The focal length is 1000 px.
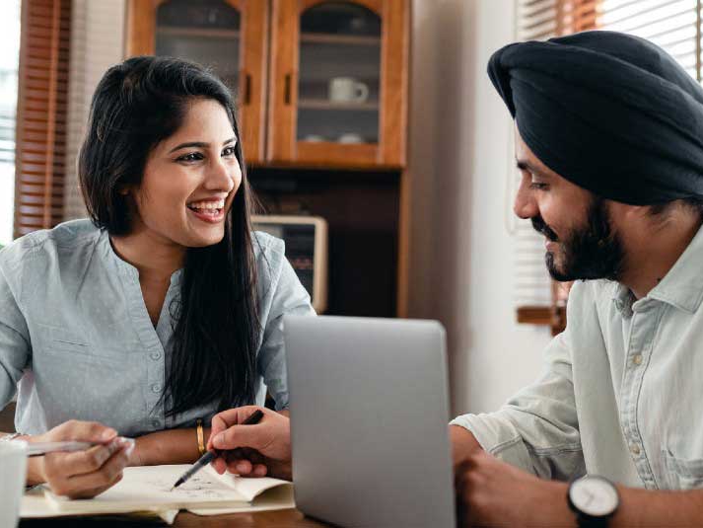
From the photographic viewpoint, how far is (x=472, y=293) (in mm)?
3324

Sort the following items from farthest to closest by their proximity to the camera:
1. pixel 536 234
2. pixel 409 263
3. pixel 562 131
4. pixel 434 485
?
pixel 409 263 → pixel 536 234 → pixel 562 131 → pixel 434 485

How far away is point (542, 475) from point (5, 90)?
9.26 ft

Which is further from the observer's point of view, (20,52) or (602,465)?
(20,52)

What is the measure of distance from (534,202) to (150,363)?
26.0 inches

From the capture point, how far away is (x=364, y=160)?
10.5 ft

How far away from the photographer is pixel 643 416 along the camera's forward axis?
1.17 m

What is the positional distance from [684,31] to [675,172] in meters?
1.65

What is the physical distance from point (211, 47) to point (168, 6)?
18 cm

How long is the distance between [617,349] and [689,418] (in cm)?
18

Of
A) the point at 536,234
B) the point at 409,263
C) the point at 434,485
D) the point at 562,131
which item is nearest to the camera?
the point at 434,485

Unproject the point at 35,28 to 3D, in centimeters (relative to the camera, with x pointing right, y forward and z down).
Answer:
(-109, 355, -81)

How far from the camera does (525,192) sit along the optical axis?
122cm

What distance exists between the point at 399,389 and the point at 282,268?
883 millimetres

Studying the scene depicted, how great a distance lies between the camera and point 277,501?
3.66 ft

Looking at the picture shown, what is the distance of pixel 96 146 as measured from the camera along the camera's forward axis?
5.25 feet

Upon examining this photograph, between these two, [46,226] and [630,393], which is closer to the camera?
[630,393]

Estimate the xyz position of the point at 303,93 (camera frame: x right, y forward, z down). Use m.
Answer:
(-0.15, 3.22, -0.55)

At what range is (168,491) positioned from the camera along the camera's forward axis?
1111 mm

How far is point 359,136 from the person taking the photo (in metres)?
3.23

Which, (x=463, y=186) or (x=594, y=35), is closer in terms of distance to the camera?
(x=594, y=35)

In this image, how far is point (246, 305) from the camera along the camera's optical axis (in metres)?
1.61

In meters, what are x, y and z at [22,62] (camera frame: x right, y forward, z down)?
(-1.12, 3.53, -0.69)
